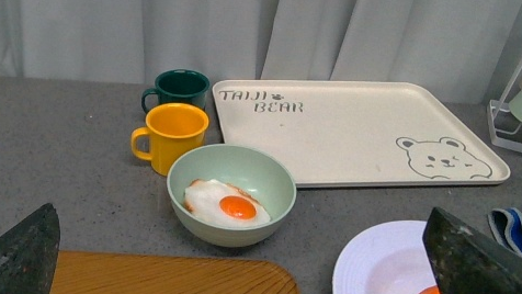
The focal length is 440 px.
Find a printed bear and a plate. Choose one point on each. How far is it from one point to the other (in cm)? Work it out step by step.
Printed bear: at (445, 160), depth ≈ 60.4 cm
Plate: at (338, 133), depth ≈ 64.5 cm
Offset across the image ≈ 14.3 cm
Depth offset = 64.5 - 60.4 = 4.1 cm
Distance = √(offset across the image² + depth offset²) = √(14.3² + 4.1²) = 14.9 cm
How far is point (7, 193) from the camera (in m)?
0.506
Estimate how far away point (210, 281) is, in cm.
40.2
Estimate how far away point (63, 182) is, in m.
0.526
